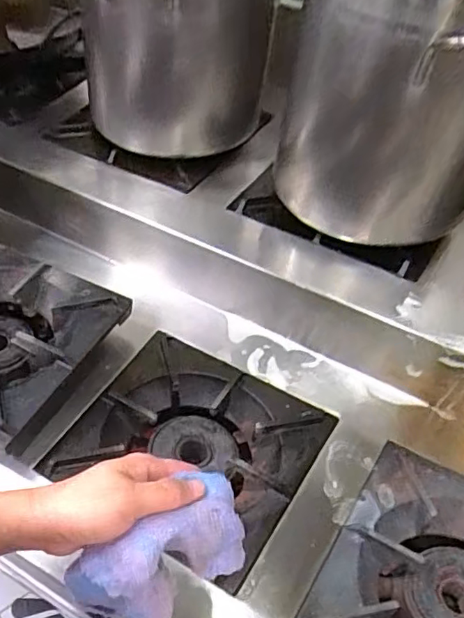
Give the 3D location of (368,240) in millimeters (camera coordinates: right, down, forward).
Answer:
(183, -81, 855)

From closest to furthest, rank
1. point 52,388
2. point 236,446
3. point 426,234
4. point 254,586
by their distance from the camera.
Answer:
point 254,586
point 52,388
point 236,446
point 426,234

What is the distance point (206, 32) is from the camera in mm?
974

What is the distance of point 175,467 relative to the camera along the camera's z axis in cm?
40.0

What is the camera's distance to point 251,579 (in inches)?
23.36

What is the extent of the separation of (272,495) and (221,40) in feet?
2.381

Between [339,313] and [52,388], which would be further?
[339,313]

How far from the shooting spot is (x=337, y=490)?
2.269 feet

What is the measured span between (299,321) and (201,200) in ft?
0.849

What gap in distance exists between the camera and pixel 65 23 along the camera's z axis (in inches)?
43.50

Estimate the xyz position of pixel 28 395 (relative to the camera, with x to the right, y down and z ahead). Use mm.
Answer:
(-263, 113, 681)

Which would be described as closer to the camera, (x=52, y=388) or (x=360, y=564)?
(x=360, y=564)

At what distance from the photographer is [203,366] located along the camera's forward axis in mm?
826

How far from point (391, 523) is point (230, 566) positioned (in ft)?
1.247

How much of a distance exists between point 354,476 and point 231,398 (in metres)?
0.200

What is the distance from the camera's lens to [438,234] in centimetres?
86.9

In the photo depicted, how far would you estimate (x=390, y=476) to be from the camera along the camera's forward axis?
0.720 metres

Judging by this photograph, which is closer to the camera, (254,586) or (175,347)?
(254,586)

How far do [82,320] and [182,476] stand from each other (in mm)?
453

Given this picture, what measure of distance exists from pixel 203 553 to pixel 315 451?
0.391 m

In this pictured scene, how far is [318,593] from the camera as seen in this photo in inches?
23.33

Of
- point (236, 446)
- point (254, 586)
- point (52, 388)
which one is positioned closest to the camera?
point (254, 586)

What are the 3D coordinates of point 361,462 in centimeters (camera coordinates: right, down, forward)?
(16.8, 20.9, 73.0)
